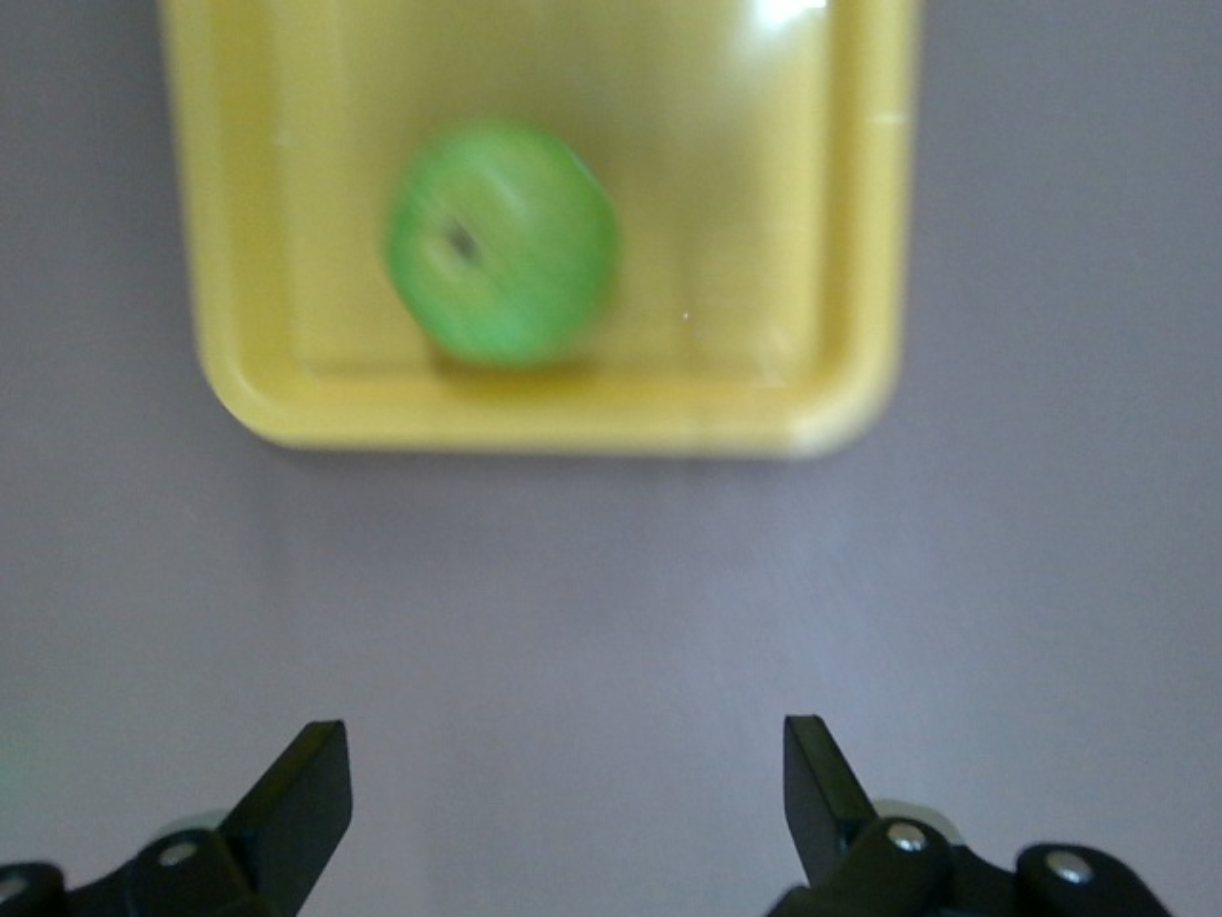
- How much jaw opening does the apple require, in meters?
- 0.073 meters
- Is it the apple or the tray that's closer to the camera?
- The apple
